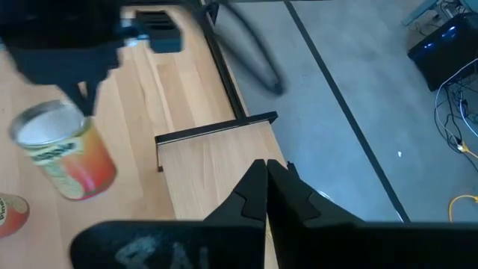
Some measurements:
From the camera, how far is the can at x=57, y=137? 23.3 cm
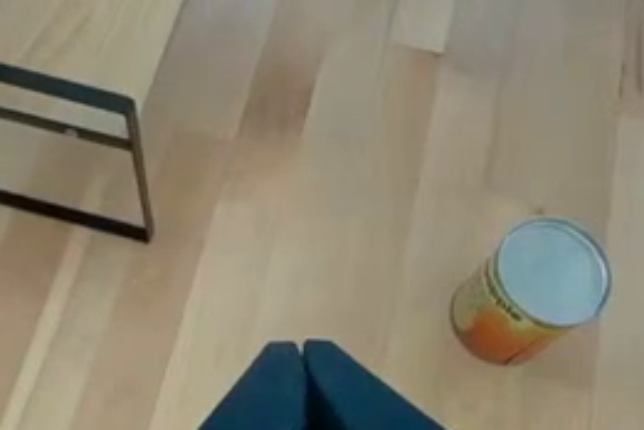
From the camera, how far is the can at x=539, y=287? 46.5 cm
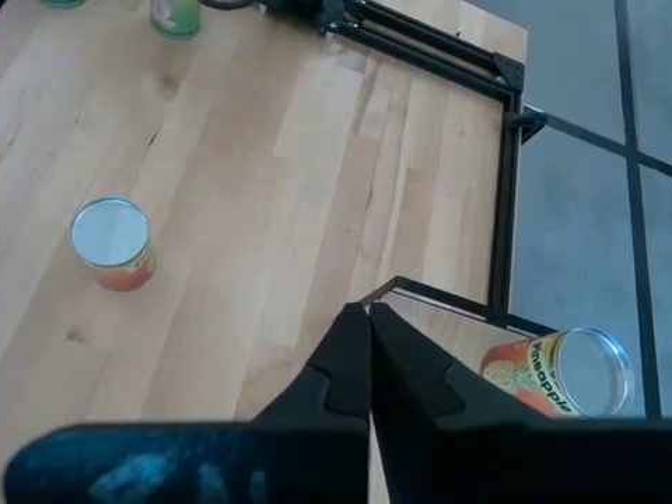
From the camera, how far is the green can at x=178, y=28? 61.0 cm
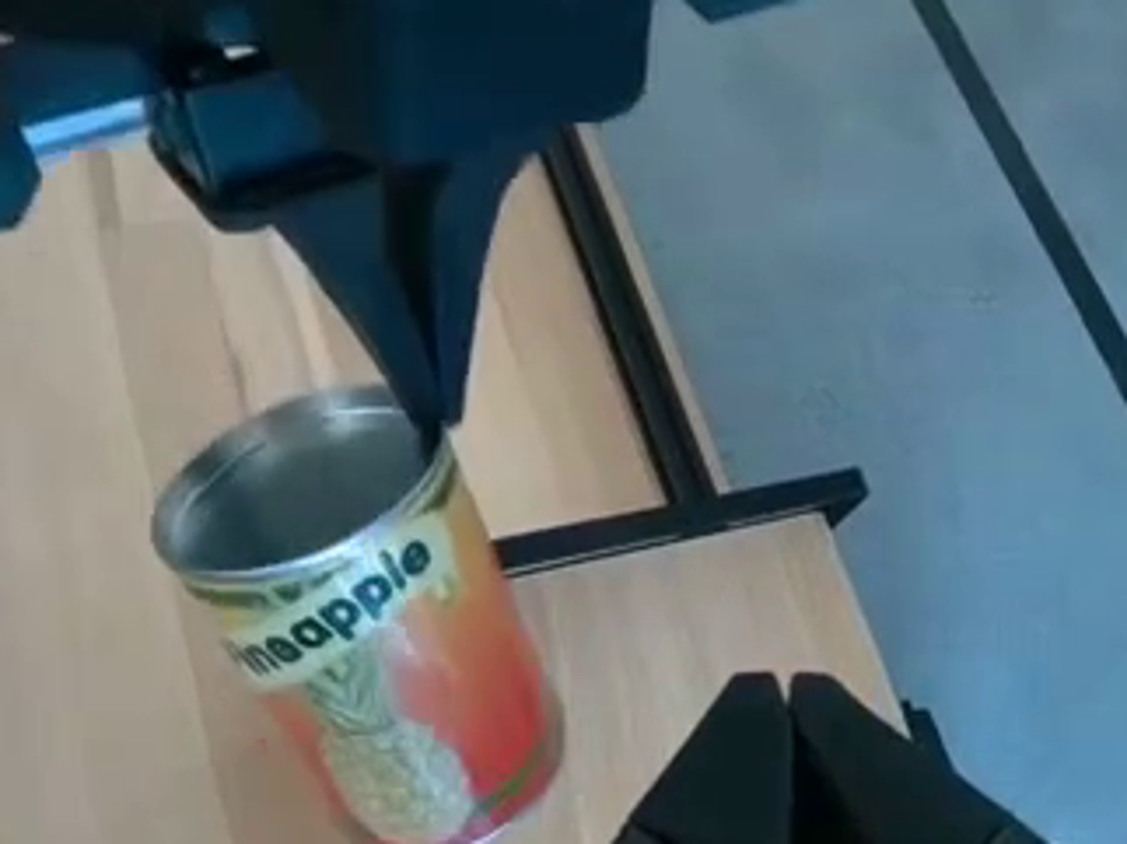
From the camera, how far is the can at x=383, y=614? 24.0 cm
